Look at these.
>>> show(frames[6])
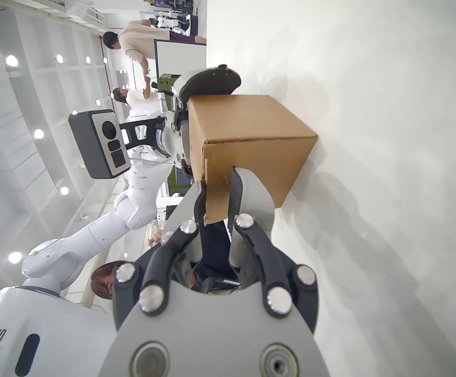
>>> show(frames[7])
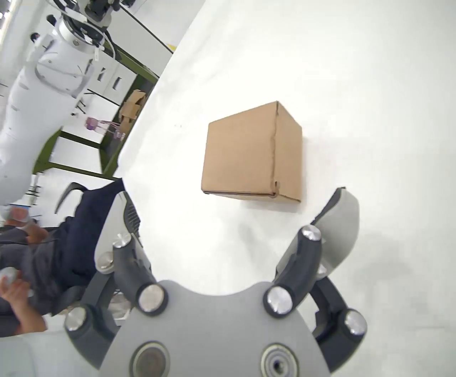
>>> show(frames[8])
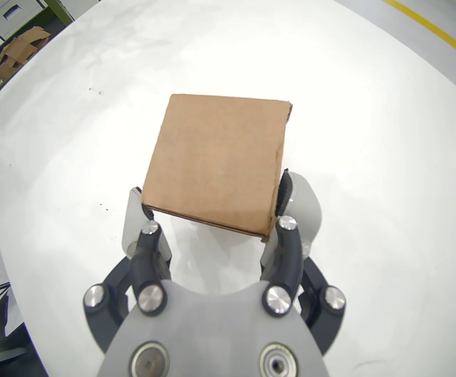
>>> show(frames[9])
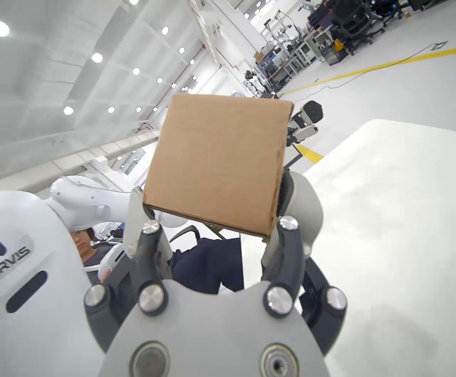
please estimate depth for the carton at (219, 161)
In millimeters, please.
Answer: about 98 millimeters
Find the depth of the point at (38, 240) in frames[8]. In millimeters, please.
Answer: about 197 millimeters
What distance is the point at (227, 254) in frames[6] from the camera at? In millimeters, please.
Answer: about 753 millimeters
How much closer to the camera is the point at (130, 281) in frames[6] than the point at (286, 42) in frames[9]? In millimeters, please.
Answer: 4564 millimeters
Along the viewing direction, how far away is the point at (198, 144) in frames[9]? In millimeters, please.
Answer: about 102 millimeters
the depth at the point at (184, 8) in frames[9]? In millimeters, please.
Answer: about 4834 millimeters
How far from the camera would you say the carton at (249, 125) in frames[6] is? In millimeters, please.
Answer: about 114 millimeters
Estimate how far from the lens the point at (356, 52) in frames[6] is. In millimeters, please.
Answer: about 76 millimeters
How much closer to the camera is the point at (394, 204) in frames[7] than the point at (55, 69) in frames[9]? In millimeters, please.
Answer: 3363 millimeters
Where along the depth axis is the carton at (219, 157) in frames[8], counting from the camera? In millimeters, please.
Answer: about 96 millimeters
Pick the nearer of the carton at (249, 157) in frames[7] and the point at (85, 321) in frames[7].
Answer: the point at (85, 321) in frames[7]
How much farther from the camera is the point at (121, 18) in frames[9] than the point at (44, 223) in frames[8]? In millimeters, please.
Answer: 3625 millimeters
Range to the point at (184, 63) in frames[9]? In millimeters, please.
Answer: about 6586 millimeters
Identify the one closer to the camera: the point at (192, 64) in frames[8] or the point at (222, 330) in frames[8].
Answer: the point at (222, 330) in frames[8]
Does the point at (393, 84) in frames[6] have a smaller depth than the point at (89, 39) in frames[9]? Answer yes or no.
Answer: yes
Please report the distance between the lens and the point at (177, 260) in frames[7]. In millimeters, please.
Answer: about 302 millimeters
